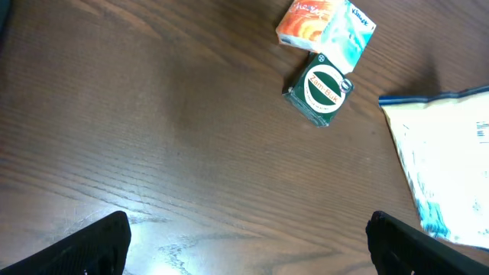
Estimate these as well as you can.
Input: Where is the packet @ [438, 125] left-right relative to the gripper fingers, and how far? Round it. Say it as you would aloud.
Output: Right: twenty-five centimetres.
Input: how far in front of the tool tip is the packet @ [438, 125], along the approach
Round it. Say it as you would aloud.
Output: Twenty-two centimetres.
